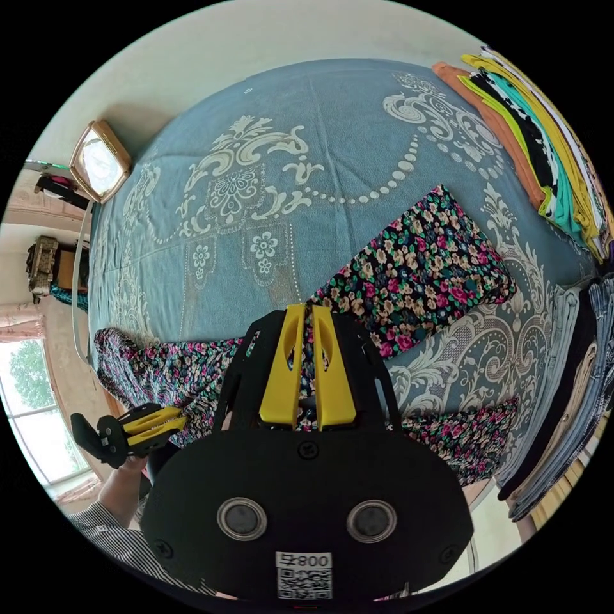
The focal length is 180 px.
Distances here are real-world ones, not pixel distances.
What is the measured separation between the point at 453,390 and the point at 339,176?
1.237 feet

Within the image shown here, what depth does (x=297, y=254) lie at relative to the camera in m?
0.259

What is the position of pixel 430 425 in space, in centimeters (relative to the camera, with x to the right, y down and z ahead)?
(18.7, 17.2, 20.7)

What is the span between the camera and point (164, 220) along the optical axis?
1.113 ft

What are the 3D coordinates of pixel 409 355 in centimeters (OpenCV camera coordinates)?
(14.0, 5.8, 22.3)

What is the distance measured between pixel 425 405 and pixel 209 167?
0.632 metres

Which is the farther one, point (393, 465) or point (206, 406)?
point (206, 406)

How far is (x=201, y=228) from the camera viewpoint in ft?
1.001

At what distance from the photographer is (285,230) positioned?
26.2 centimetres

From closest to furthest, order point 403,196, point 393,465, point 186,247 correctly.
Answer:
point 393,465 < point 403,196 < point 186,247

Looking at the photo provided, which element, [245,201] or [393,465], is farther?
[245,201]

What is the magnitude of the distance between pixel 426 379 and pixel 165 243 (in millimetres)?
598

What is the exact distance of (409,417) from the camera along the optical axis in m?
0.222

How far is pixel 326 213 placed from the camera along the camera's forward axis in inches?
9.69

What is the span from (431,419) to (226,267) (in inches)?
16.41

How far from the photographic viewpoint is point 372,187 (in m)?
0.227

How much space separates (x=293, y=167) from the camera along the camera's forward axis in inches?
10.04

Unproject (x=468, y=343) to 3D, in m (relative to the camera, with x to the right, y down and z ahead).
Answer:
(0.234, 0.044, 0.199)

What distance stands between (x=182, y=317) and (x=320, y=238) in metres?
0.316

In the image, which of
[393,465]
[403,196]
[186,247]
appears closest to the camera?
[393,465]

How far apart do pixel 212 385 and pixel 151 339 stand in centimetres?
27.4

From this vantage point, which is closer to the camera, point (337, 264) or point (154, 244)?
point (337, 264)

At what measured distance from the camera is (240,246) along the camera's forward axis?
0.927 feet
